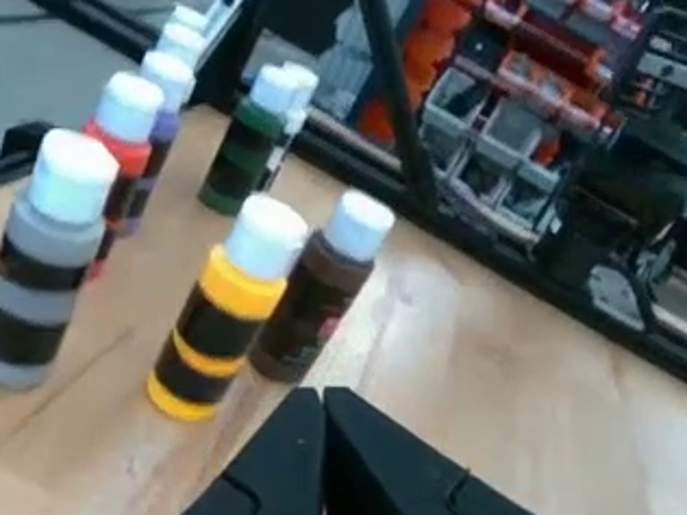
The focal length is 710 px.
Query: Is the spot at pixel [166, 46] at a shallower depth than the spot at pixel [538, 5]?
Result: yes
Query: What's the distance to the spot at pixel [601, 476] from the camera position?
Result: 0.438 meters
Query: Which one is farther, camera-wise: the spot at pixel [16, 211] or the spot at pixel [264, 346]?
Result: the spot at pixel [264, 346]
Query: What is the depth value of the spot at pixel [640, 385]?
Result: 0.592 meters
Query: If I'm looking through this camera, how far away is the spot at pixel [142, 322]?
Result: 0.336 meters
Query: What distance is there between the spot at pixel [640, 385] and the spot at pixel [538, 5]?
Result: 1.797 meters
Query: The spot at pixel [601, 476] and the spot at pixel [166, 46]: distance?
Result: 0.364 meters
